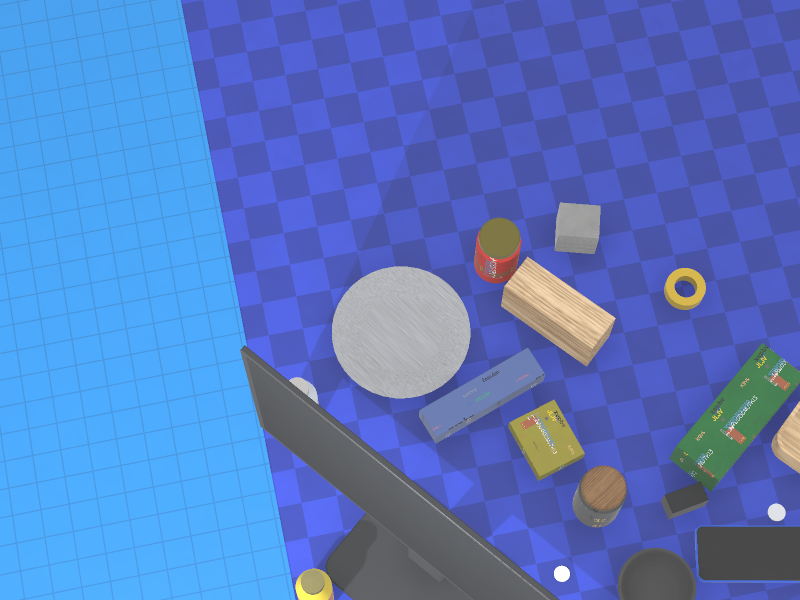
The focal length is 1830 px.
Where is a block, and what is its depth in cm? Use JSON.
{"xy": [684, 500], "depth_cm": 245.1}
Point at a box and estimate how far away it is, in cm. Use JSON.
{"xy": [546, 440], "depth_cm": 249.0}
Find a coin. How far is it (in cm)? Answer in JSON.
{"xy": [776, 512], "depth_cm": 248.4}
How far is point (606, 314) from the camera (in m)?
2.487
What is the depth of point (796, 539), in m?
2.466
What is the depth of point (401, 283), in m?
2.581
